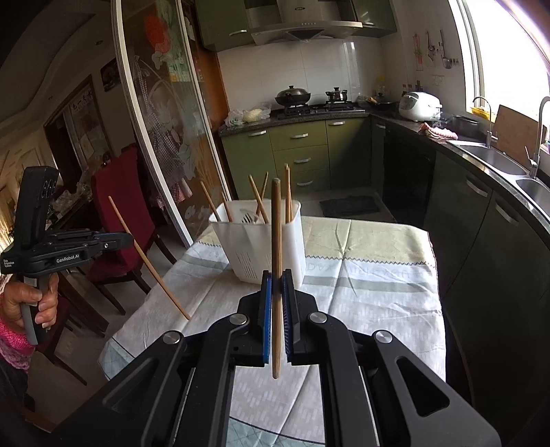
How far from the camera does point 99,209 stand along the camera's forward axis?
731 mm

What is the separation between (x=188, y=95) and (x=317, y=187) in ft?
4.343

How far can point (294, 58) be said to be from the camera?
1581 mm

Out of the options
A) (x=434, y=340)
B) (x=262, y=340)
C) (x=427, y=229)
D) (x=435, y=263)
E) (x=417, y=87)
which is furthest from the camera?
(x=417, y=87)

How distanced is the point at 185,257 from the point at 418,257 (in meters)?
0.549

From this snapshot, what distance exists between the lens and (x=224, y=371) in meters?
0.054

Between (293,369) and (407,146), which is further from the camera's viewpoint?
(407,146)

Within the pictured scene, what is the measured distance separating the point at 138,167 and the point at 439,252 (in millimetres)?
1810

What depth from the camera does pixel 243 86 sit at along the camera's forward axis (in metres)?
1.778

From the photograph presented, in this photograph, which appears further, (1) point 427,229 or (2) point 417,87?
(2) point 417,87

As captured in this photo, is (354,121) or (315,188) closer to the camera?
(354,121)

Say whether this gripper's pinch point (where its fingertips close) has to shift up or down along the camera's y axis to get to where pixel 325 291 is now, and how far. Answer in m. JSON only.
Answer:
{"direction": "down", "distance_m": 0.080}

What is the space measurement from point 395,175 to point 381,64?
4.547 ft

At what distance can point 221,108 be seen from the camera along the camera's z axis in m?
1.753

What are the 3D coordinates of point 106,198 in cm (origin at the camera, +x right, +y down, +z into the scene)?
(-78.1, -13.5, 76.0)

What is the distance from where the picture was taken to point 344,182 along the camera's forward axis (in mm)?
1827

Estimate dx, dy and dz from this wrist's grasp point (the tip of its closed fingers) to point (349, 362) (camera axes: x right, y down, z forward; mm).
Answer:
(23, 7, -75)

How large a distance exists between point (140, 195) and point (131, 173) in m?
0.174

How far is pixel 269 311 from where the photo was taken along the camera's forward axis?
8.8 centimetres

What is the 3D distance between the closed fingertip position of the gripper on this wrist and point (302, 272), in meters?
0.247

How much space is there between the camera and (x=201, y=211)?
1.247 m

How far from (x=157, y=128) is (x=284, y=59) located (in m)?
1.557

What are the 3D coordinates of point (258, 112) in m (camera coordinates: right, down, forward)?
(-0.129, -1.015, 1.692)

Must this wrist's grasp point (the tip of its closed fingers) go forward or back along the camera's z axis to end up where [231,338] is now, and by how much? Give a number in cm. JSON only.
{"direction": "back", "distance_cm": 5.9}

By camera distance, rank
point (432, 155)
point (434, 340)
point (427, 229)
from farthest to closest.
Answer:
point (427, 229), point (432, 155), point (434, 340)

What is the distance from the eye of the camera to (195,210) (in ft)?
3.821

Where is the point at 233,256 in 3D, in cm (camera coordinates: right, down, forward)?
(-7.1, 5.3, 37.1)
